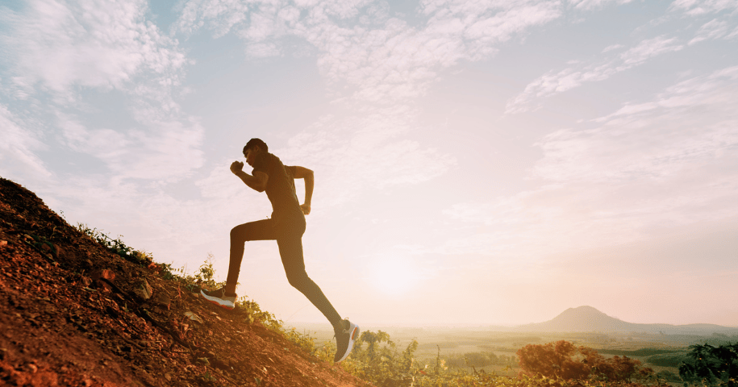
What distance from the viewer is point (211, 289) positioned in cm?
493

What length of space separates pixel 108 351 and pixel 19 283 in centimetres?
82

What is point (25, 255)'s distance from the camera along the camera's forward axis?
2598mm

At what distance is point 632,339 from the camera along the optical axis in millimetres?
52146

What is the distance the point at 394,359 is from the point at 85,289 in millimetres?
8021

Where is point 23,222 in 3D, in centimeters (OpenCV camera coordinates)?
(-346, 30, 307)

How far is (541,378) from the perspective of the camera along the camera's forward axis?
19.0ft

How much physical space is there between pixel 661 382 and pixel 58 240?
881 centimetres

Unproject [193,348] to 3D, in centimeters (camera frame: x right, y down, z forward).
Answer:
(-179, 156, 326)

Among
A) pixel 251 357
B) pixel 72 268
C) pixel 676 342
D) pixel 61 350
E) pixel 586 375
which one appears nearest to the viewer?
pixel 61 350

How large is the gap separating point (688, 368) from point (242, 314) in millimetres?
6511

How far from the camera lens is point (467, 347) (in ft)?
145

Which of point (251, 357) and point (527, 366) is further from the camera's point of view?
point (527, 366)

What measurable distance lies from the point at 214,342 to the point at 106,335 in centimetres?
135

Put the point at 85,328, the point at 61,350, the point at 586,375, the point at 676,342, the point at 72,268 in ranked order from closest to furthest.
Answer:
the point at 61,350 < the point at 85,328 < the point at 72,268 < the point at 586,375 < the point at 676,342

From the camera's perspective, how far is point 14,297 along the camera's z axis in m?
2.06

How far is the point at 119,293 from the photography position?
322cm

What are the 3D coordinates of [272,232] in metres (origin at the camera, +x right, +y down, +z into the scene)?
(-1.27, 0.50, 4.20)

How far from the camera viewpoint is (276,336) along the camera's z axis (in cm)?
546

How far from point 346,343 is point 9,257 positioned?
353 centimetres

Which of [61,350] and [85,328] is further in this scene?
[85,328]

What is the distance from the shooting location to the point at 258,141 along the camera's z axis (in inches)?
176

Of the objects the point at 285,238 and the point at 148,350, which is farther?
the point at 285,238
